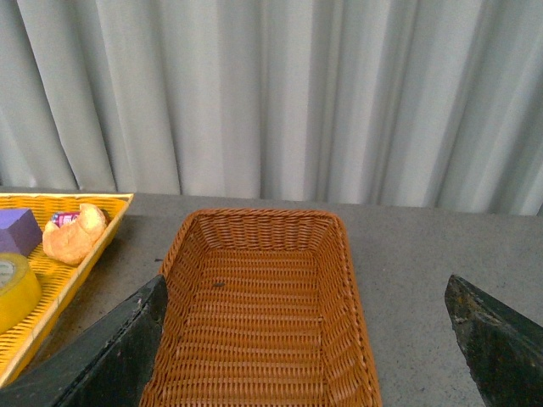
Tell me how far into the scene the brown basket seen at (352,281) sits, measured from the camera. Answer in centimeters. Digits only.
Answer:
40.6
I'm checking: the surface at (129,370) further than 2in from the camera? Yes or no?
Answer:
Yes.
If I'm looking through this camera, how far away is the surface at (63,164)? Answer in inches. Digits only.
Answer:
27.5
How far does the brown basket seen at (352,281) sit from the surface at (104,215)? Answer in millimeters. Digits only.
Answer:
399
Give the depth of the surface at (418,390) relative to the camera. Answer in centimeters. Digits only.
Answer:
35.6
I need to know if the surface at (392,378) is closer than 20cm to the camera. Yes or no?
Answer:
No.
